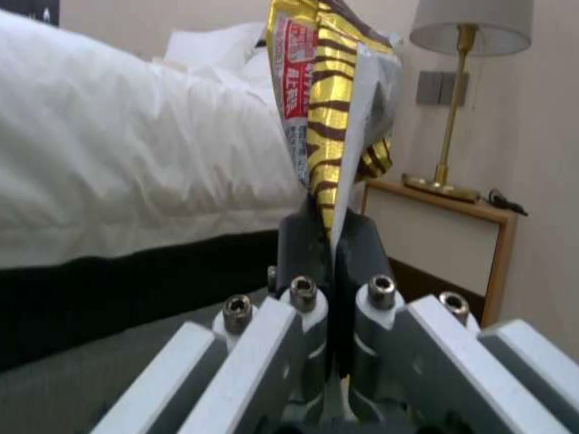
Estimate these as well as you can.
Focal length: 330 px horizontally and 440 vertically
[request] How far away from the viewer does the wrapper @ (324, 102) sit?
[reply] ~113 mm
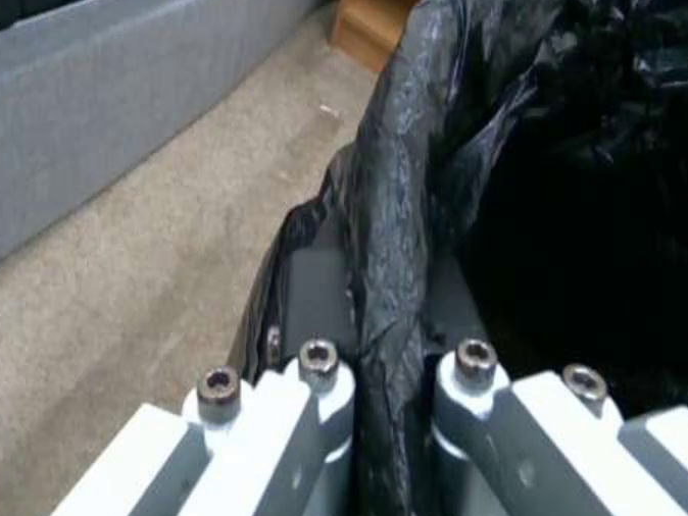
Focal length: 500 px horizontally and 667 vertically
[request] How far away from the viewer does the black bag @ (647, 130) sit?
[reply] ~187 mm
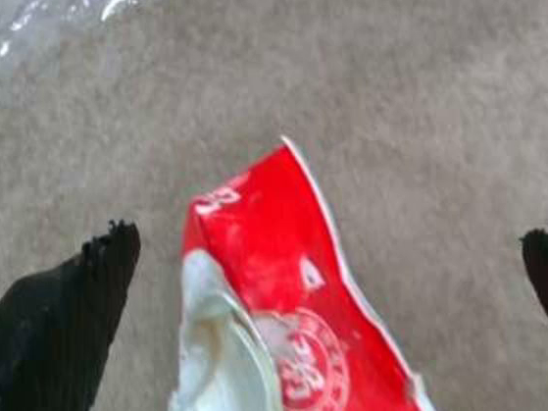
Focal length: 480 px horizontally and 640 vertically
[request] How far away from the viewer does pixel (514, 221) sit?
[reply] ~236 mm
